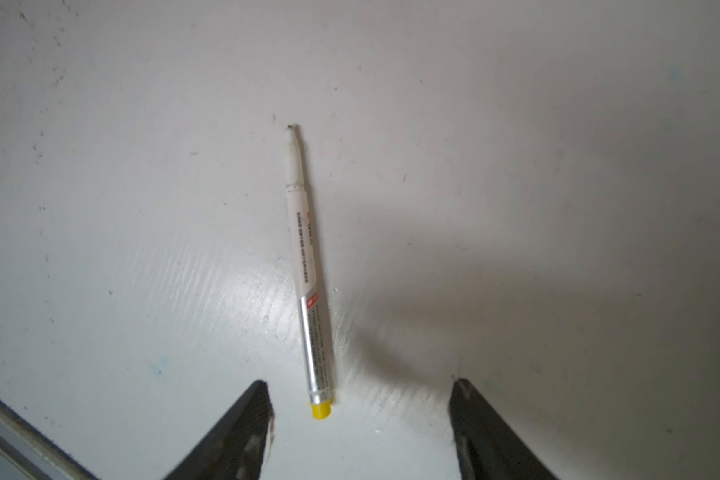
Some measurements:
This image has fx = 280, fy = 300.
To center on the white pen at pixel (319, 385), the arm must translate left.
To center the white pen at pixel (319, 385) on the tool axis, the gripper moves 1.8 centimeters left and 3.1 centimeters down.
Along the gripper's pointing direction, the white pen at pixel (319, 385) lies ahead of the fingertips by 2.9 centimeters.
